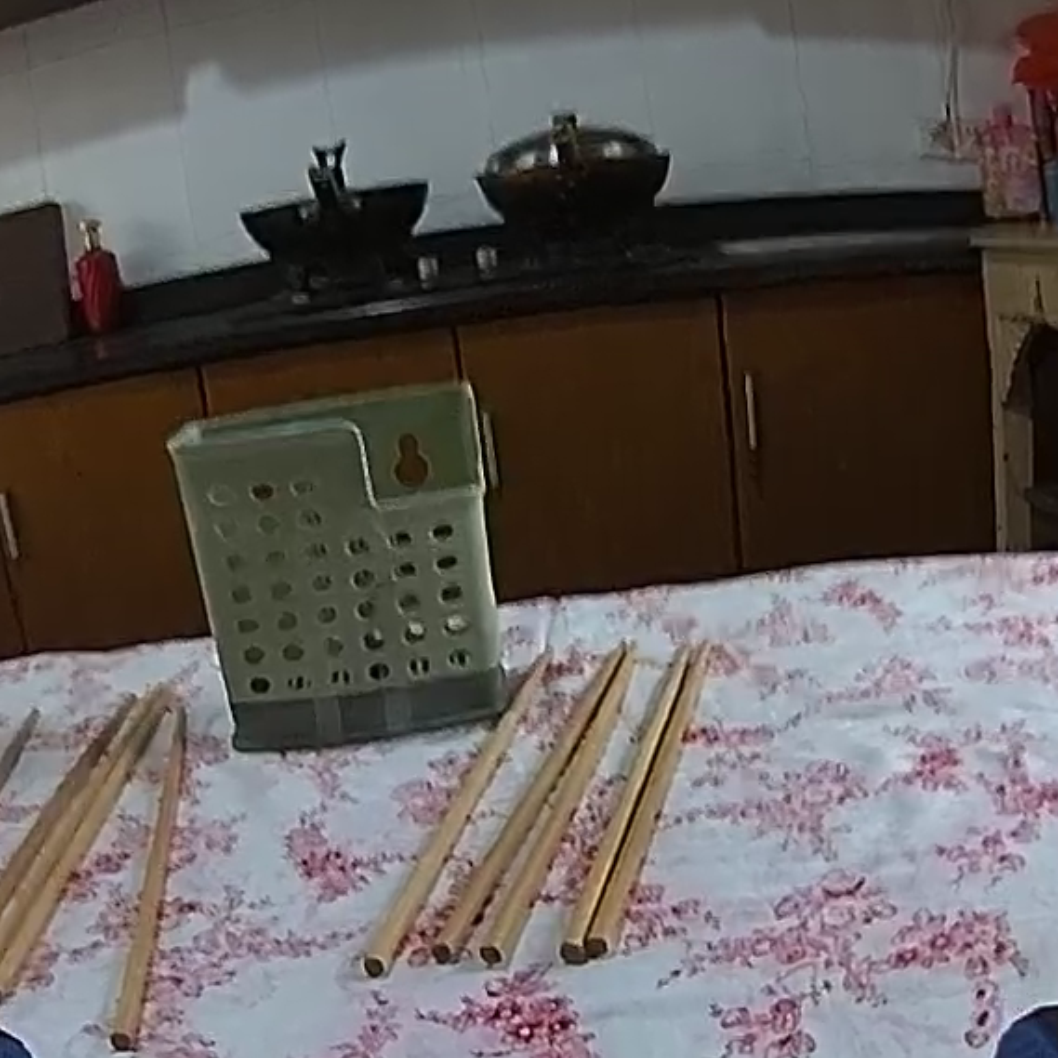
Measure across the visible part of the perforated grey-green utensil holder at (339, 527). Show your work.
Physical size ≈ 12.5 cm
Edge pixels: (204, 592), (486, 545)
Size in pixels = √((486 - 204)² + (592 - 545)²) = 286 px
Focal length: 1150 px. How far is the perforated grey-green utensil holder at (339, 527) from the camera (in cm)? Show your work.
Distance = focal length · physical size / size in pixels = 1150 · 12.5 / 286 = 50.3 cm
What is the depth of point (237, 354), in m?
1.58
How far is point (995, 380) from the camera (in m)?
1.52
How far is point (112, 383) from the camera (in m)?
1.59
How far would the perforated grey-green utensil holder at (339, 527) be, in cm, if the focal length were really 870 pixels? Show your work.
Distance = focal length · physical size / size in pixels = 870 · 12.5 / 286 = 38.0 cm
